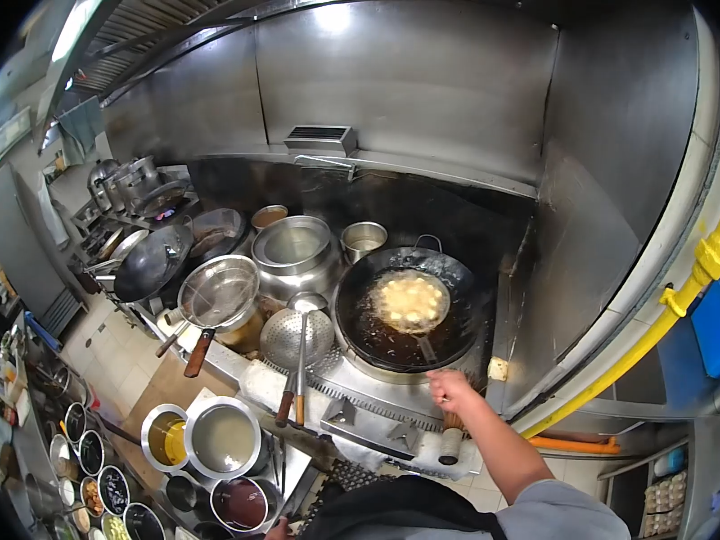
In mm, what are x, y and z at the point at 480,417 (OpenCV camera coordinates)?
(223, 274, 427)

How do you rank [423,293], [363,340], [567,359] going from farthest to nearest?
[423,293] > [363,340] > [567,359]

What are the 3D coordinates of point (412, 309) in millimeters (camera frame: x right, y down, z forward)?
(154, 119, 809)

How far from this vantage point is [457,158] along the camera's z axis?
36.17 inches

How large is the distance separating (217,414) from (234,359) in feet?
0.650

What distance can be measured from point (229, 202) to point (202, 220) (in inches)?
6.81

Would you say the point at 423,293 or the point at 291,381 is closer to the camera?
the point at 291,381

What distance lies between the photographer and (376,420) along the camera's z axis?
61.4 centimetres

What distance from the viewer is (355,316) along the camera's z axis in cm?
80.7

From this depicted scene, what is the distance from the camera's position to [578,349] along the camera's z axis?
36.2 cm

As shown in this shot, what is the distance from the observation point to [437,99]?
836 millimetres

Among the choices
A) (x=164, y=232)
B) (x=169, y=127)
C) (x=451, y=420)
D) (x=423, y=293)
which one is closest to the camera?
(x=451, y=420)

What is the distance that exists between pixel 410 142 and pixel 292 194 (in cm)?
54.1

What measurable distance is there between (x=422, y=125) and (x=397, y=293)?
0.623 meters

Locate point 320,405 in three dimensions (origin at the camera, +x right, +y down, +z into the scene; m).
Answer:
(-0.107, 0.352, 0.656)

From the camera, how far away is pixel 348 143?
0.977 m

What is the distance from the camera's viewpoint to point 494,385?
0.675m

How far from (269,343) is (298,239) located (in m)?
0.468

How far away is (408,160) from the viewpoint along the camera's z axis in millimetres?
944

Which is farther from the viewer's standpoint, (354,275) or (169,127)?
(169,127)

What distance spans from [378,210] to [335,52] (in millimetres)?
707

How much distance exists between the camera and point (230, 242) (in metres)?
1.049
